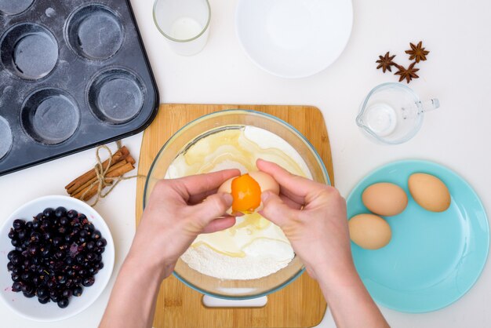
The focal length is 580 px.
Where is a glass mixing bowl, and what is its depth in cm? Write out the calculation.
Pixel: (194, 137)
Edge pixels: (231, 111), (238, 299)
Size in the image = √((238 − 231)² + (299 − 111)²) = 188 px
True size ≈ 21.6 cm
Distance = focal length × true size ÷ size in the image = 580 × 21.6 ÷ 188 = 66.6 cm
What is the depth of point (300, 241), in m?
0.576
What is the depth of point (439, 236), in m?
0.720
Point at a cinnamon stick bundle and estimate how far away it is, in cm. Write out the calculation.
Pixel: (92, 178)
Edge pixels: (70, 195), (131, 156)
Size in the image = √((131 − 70)² + (195 − 156)²) = 72 px
True size ≈ 8.8 cm
Distance = focal length × true size ÷ size in the image = 580 × 8.8 ÷ 72 = 70.9 cm
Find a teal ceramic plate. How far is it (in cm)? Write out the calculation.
Pixel: (424, 243)
Edge pixels: (413, 312), (437, 165)
Size in the image = √((437 − 413)² + (312 − 165)²) = 149 px
True size ≈ 18.5 cm
Distance = focal length × true size ÷ size in the image = 580 × 18.5 ÷ 149 = 72.0 cm
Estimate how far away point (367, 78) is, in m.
0.731
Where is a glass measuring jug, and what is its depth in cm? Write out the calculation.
Pixel: (393, 113)
Edge pixels: (356, 122), (438, 102)
Size in the image = √((438 − 356)² + (122 − 102)²) = 84 px
True size ≈ 10.8 cm
Distance = focal length × true size ÷ size in the image = 580 × 10.8 ÷ 84 = 74.6 cm
